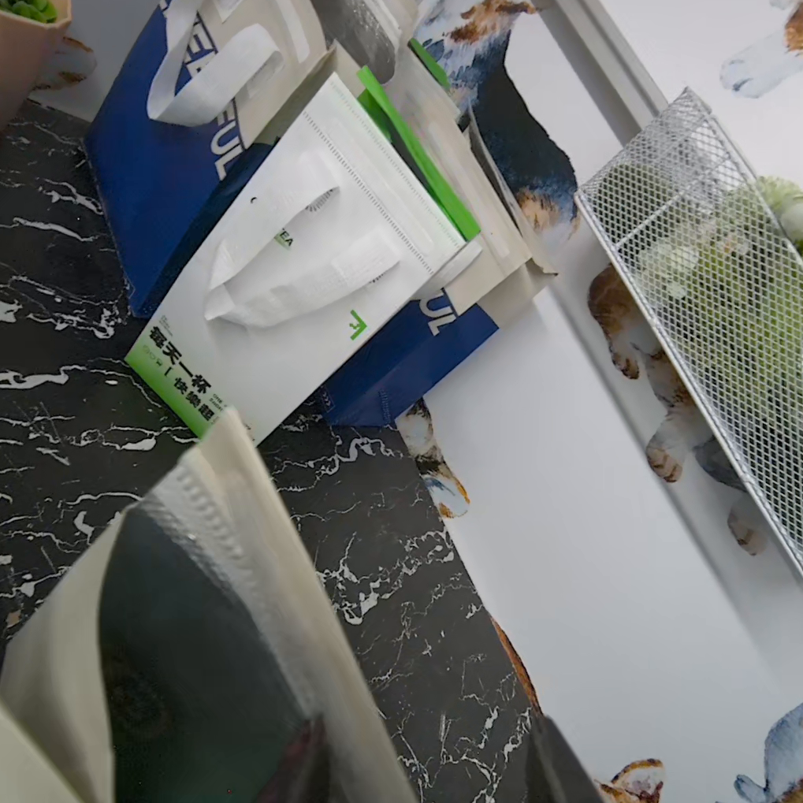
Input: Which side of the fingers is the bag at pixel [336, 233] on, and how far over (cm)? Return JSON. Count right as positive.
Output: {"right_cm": -6.5}
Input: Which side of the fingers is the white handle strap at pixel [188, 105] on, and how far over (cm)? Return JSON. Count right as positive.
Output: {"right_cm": -18.3}
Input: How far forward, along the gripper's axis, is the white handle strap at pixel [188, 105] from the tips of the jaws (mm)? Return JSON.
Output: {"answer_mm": 387}
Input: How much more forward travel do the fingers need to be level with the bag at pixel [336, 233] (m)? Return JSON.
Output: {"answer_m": 0.299}
